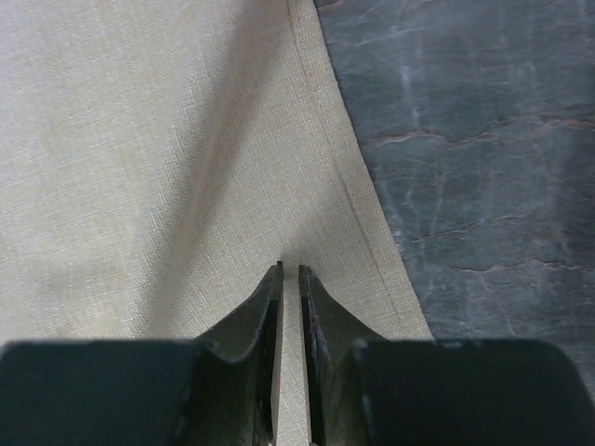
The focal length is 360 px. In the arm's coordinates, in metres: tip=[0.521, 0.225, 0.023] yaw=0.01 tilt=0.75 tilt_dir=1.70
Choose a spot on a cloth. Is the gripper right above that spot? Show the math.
Cloth: at (180, 155)
Where the gripper would land: (292, 272)
Offset right in the image ≈ -0.046 m
Offset up in the image ≈ 0.048 m
Image right, in the arm's axes = (cos(yaw), sin(yaw)) = (cos(0.01), sin(0.01)) = (1.000, 0.010)
Image up, in the arm's axes = (-sin(yaw), cos(yaw)) = (-0.010, 1.000)
Move = offset right × image right + offset up × image up = -0.046 × (1.000, 0.010) + 0.048 × (-0.010, 1.000) = (-0.046, 0.048) m
Target = tip + move = (0.521, 0.225) + (-0.046, 0.048) = (0.475, 0.273) m
Distance to move = √((-0.046)² + 0.048²) = 0.066 m
Lined up (within 0.02 m)? 0.066 ≥ 0.02, so no
